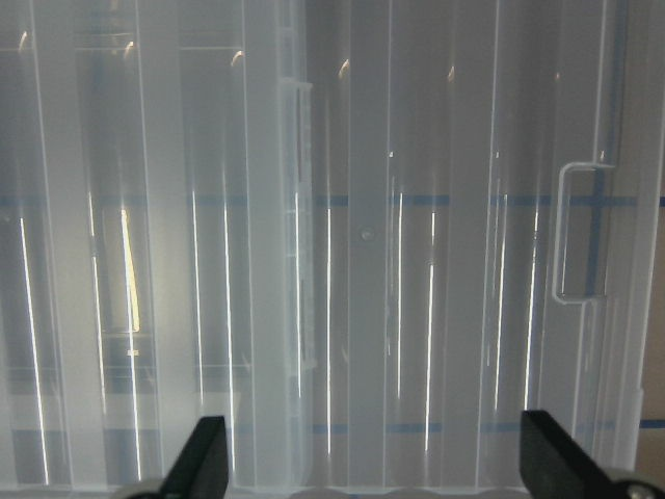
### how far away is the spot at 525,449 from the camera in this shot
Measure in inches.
5.6 inches.

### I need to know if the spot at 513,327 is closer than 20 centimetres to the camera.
No.

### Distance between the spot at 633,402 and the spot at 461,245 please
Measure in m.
0.255 metres.

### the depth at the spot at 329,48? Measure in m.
0.447 metres.

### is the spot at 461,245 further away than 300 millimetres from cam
Yes.

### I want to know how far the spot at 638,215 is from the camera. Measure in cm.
47.9 centimetres.

